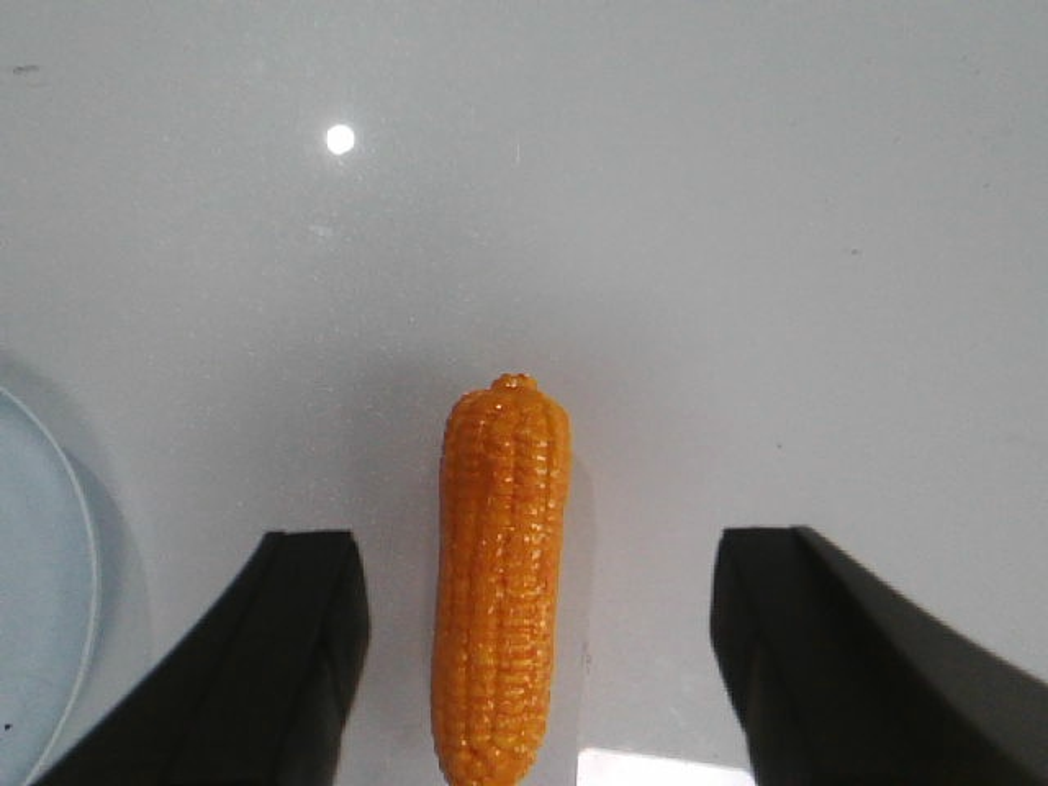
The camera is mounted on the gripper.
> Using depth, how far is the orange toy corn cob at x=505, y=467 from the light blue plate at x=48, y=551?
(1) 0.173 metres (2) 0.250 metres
(1) 0.173 metres
